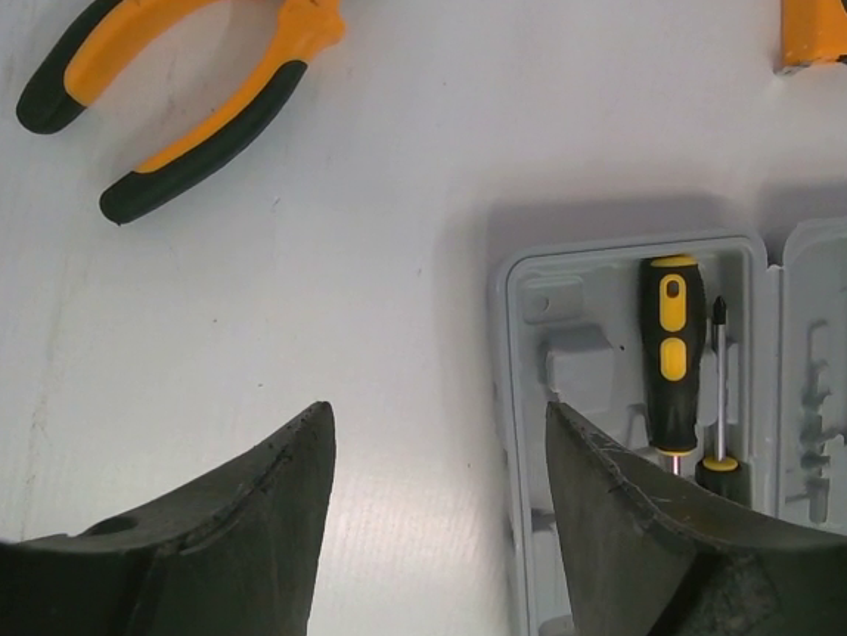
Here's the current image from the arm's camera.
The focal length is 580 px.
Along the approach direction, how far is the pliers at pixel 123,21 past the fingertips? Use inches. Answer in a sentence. Measured along the approach axis, the fingertips are short of the pliers at pixel 123,21 by 4.4 inches.
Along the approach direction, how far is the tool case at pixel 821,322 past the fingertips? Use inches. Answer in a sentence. Measured along the approach axis, the fingertips are short of the tool case at pixel 821,322 by 3.9 inches.
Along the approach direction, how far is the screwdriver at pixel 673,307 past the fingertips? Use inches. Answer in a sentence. Measured along the approach axis, the fingertips are short of the screwdriver at pixel 673,307 by 3.0 inches.
